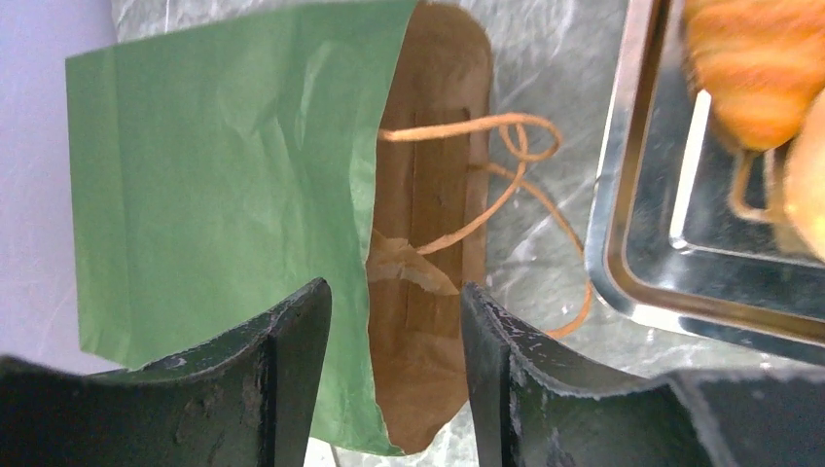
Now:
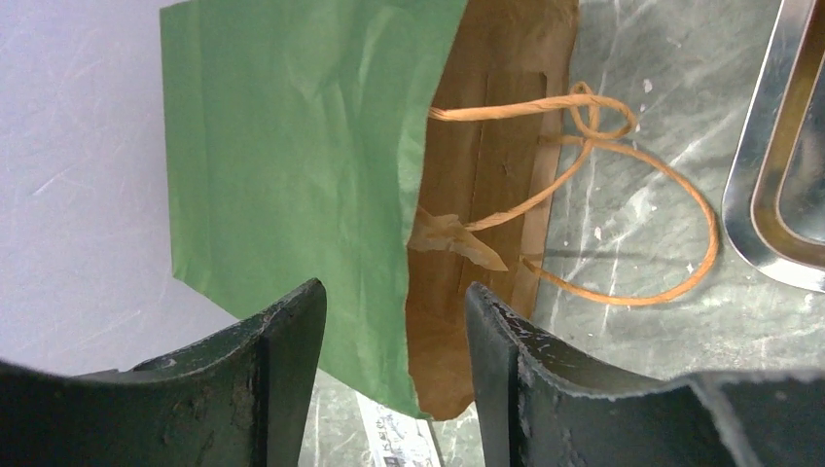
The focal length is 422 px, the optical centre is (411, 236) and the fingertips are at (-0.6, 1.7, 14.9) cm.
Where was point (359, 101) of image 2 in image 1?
[302, 133]
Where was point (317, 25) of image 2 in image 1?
[253, 65]
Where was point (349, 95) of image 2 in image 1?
[291, 129]
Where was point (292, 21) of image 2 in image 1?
[225, 68]
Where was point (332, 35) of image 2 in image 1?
[269, 73]
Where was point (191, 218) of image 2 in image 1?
[107, 277]
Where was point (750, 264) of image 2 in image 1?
[607, 305]
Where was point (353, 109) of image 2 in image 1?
[295, 142]
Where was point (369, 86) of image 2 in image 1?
[312, 117]
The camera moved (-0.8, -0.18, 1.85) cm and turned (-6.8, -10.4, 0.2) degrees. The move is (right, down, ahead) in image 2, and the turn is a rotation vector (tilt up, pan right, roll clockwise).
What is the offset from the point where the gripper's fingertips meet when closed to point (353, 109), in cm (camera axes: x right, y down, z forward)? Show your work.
Match in image 1: (295, 142)
Lens distortion: too large to triangulate
Depth by eye ≈ 19.2 cm
Right of the camera = (x − centre x) × depth ÷ focal length = (353 − 411) × 19.2 ÷ 422 = -2.6 cm
Down from the camera = (y − centre y) × depth ÷ focal length = (109 − 236) × 19.2 ÷ 422 = -5.8 cm
From the fingertips = (right, down, depth) − fingertips = (-2.6, -5.8, 19.2) − (-0.6, 1.7, 14.9) = (-2.0, -7.5, 4.3) cm
Between the fingers? no
